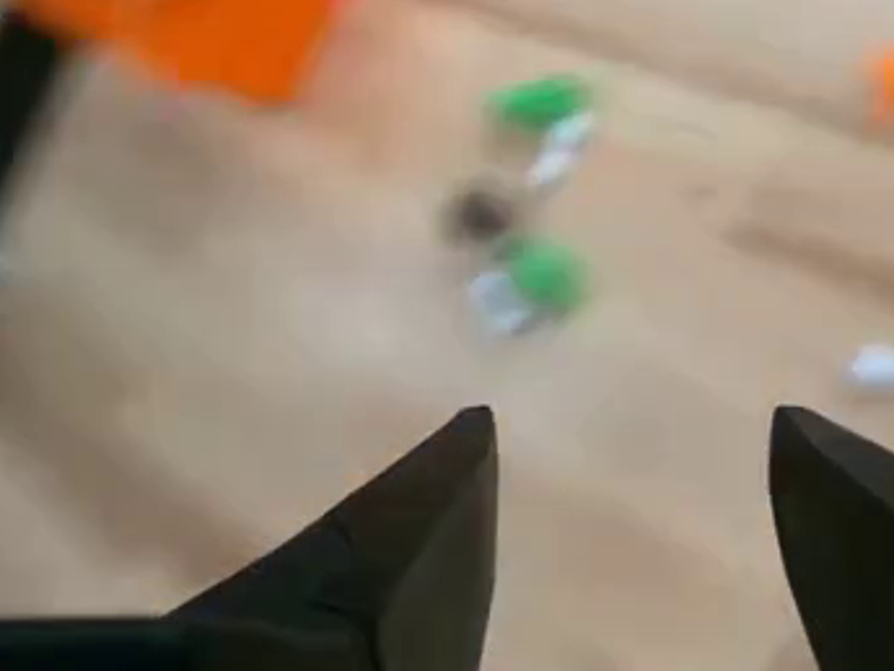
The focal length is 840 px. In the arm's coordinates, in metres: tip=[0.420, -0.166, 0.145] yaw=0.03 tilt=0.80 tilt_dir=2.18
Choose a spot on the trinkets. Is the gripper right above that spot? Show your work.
Trinkets: at (550, 278)
Where the gripper would land: (868, 494)
Gap right in the image ≈ -0.099 m
Gap up in the image ≈ 0.076 m
Image right, in the arm's axes = (cos(yaw), sin(yaw)) = (cos(0.03), sin(0.03)) = (1.000, 0.030)
Image up, in the arm's axes = (-sin(yaw), cos(yaw)) = (-0.030, 1.000)
Move = gap right · image right + gap up · image up = -0.099 · (1.000, 0.030) + 0.076 · (-0.030, 1.000) = (-0.101, 0.073) m
Target = tip + move = (0.420, -0.166) + (-0.101, 0.073) = (0.319, -0.093) m
Length of the move = √((-0.101)² + 0.073²) = 0.125 m
Lined up (within 0.02 m)? 0.125 ≥ 0.02, so no
